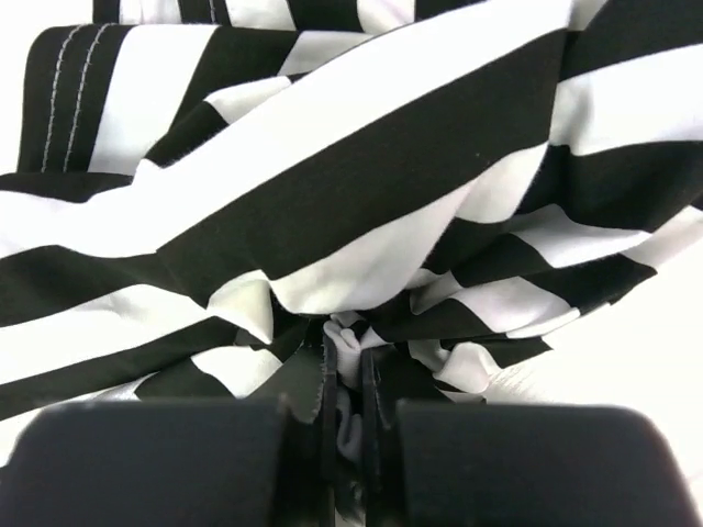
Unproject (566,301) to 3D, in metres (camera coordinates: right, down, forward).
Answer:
(0.057, 0.009, 0.116)

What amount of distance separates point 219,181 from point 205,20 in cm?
6.6

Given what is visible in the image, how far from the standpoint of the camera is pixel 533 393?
0.157 m

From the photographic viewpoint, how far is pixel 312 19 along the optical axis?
4.77 inches

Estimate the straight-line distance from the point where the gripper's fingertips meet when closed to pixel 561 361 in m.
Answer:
0.077

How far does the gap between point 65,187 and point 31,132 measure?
1.18 inches

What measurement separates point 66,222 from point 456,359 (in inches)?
4.42

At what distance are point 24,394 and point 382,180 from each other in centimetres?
13.2

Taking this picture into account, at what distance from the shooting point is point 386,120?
82 millimetres

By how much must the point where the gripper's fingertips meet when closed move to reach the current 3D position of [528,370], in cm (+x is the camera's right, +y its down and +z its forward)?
(6.4, 1.7, 0.4)

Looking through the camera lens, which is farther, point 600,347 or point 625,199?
point 600,347

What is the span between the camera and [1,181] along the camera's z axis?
0.389 feet

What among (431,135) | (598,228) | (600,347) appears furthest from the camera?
(600,347)

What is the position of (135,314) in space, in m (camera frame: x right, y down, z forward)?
(-0.065, 0.014, 0.126)

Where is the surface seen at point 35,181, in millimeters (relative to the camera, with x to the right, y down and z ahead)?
(-89, -24, 119)

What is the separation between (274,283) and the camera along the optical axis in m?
0.099

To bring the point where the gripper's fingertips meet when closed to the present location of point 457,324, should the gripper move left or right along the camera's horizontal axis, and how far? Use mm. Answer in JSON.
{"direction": "right", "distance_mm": 28}

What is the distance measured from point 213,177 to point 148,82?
0.181 ft

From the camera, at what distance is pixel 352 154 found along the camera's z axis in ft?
0.277

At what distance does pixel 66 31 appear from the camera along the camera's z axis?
0.119m

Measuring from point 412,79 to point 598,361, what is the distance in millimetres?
125

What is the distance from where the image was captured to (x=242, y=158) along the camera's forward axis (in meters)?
0.087

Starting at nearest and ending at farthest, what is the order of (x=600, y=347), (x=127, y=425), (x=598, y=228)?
(x=127, y=425) < (x=598, y=228) < (x=600, y=347)

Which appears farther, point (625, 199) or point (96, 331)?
point (96, 331)

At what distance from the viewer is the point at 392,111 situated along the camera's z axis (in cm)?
8.2

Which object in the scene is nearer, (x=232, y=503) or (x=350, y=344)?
(x=232, y=503)

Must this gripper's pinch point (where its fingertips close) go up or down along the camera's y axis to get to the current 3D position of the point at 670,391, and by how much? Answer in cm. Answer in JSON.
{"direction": "down", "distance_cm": 2.5}
